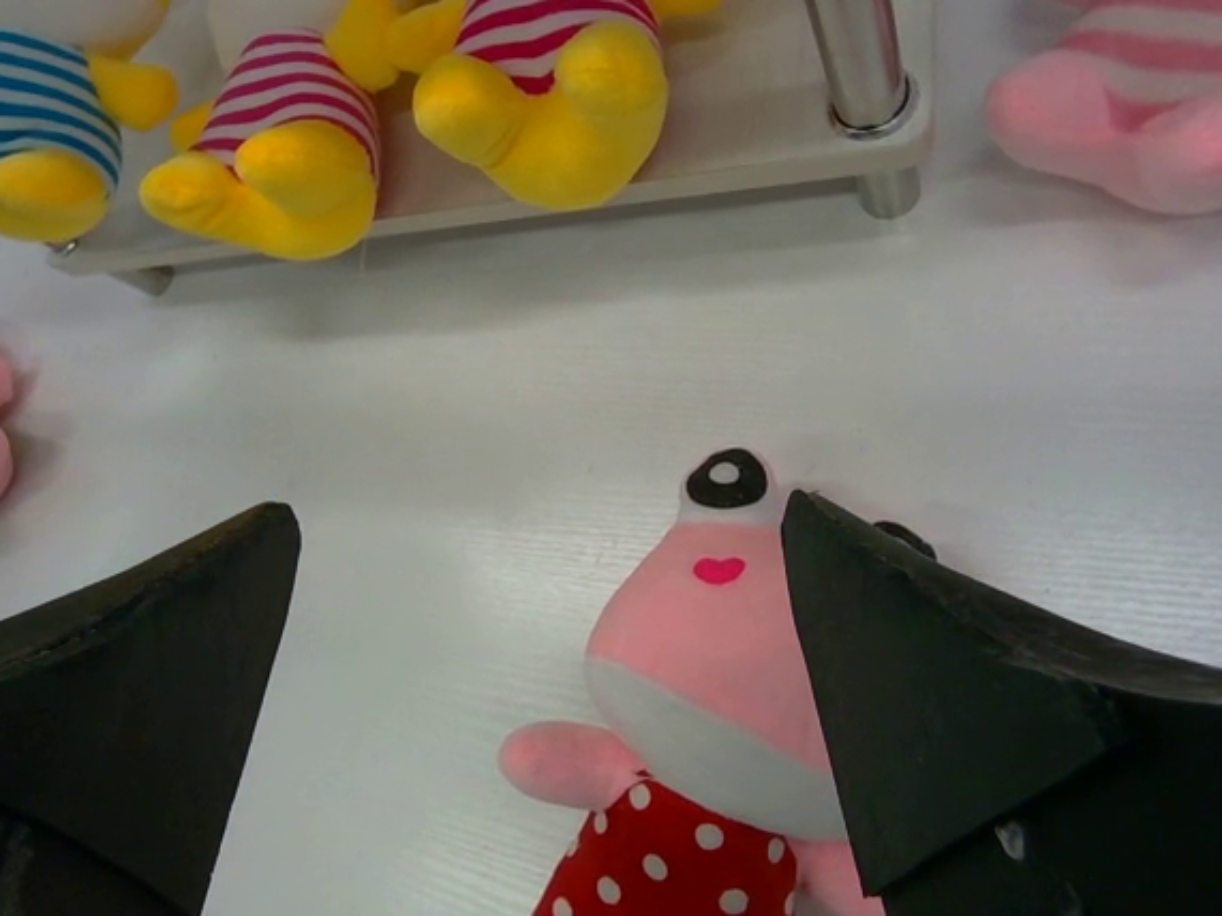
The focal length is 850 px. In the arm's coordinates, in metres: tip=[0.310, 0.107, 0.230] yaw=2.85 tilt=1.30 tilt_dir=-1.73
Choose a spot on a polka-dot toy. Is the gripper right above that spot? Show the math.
Polka-dot toy: pixel (655, 852)
Going straight down, the gripper lands at: (731, 613)
Error right in the picture: about -0.036 m
Error up in the picture: about -0.066 m
Picture right, in the arm's axes = (cos(yaw), sin(yaw)) = (cos(2.85), sin(2.85)) = (-0.958, 0.287)
Picture up, in the arm's axes = (-sin(yaw), cos(yaw)) = (-0.287, -0.958)
Move = error right * picture right + error up * picture up = -0.036 * (-0.958, 0.287) + (-0.066) * (-0.287, -0.958) = (0.053, 0.053) m
New position = tip + move = (0.310, 0.107) + (0.053, 0.053) = (0.363, 0.160) m
Distance to move = sqrt(0.053^2 + 0.053^2) = 0.075 m
Lined up (within 0.02 m)? 0.075 >= 0.02, so no
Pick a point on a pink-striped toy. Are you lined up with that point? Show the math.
Pink-striped toy: pixel (1131, 112)
Going straight down, the gripper lands at: (731, 613)
Error right in the picture: about 0.139 m
Error up in the picture: about 0.149 m
Picture right, in the arm's axes = (cos(yaw), sin(yaw)) = (cos(2.85), sin(2.85)) = (-0.958, 0.287)
Picture up, in the arm's axes = (-sin(yaw), cos(yaw)) = (-0.287, -0.958)
Move = error right * picture right + error up * picture up = 0.139 * (-0.958, 0.287) + 0.149 * (-0.287, -0.958) = (-0.176, -0.103) m
New position = tip + move = (0.310, 0.107) + (-0.176, -0.103) = (0.134, 0.004) m
Distance to move = sqrt((-0.176)^2 + (-0.103)^2) = 0.204 m
Lined up (within 0.02 m)? 0.204 >= 0.02, so no
